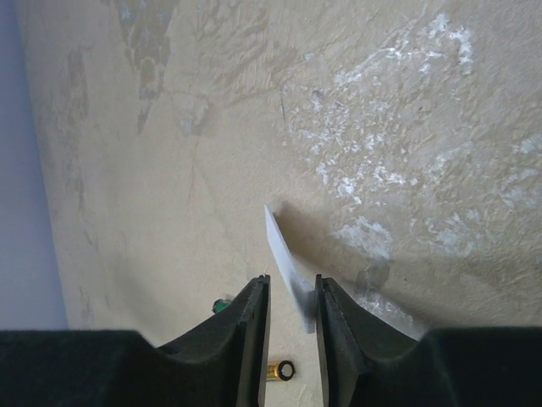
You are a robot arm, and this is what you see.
<question>For this image, determine the depth of point column 212, row 94.</question>
<answer>about 22.2 centimetres</answer>
<question>For this image, determine the depth of point column 325, row 178.</question>
<answer>about 16.0 centimetres</answer>
<question>For this image, determine the depth of point column 478, row 196.</question>
<answer>about 11.1 centimetres</answer>
<question>For this image, determine the depth of point column 488, row 279.</question>
<answer>about 11.1 centimetres</answer>
<question>For this image, determine the depth of point column 539, row 69.</question>
<answer>about 9.4 centimetres</answer>
<question>For this image, determine the depth of point column 303, row 385.</question>
<answer>about 19.3 centimetres</answer>
